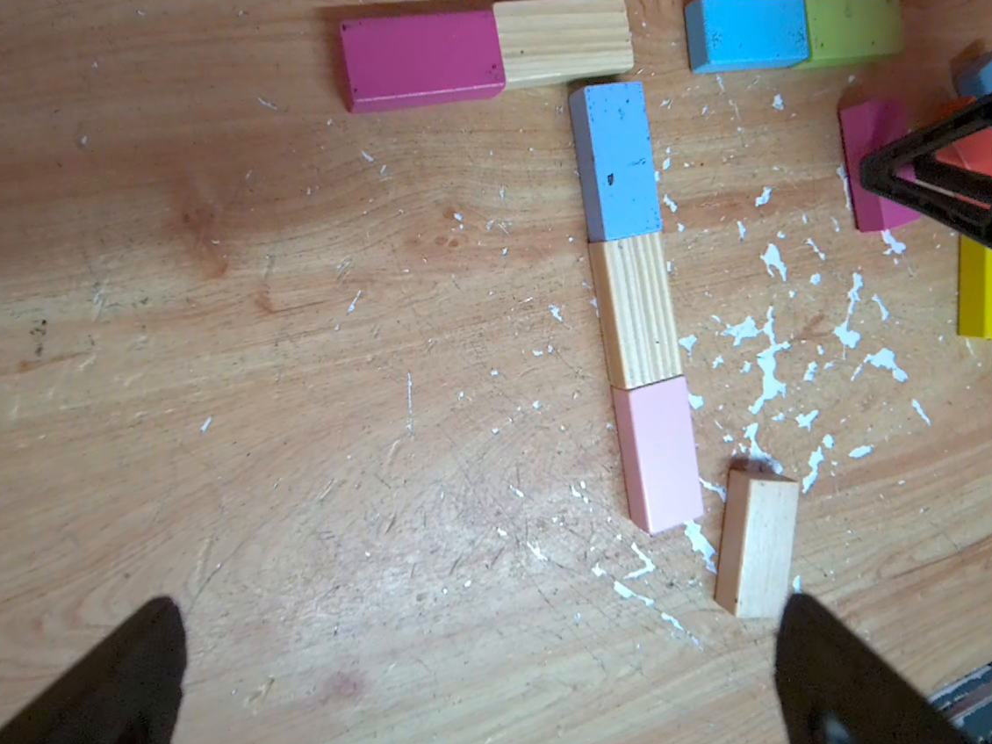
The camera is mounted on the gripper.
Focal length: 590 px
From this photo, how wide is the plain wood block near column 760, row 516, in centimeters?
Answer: 3.4 cm
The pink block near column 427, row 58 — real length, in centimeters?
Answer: 5.9 cm
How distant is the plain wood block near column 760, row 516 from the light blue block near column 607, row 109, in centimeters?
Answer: 18.6 cm
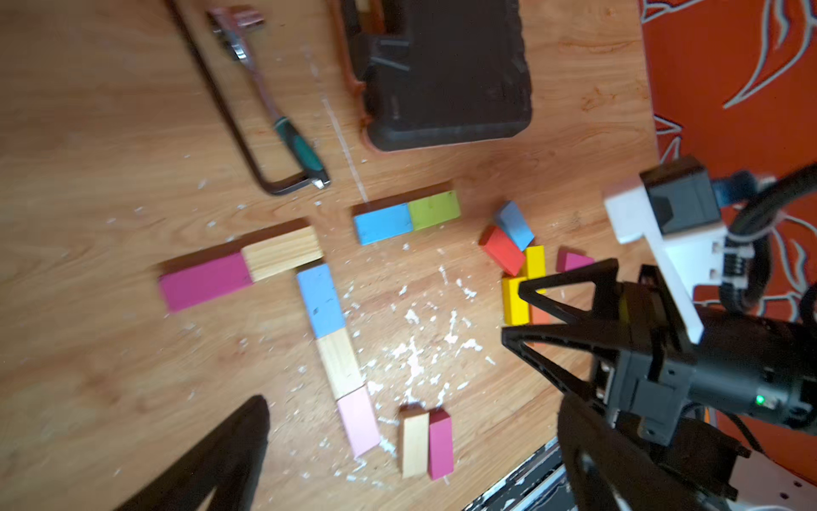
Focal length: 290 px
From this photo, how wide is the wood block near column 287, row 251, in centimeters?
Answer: 2.9 cm
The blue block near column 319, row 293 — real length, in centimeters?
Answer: 6.0 cm
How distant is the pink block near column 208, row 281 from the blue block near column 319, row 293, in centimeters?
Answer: 8.7 cm
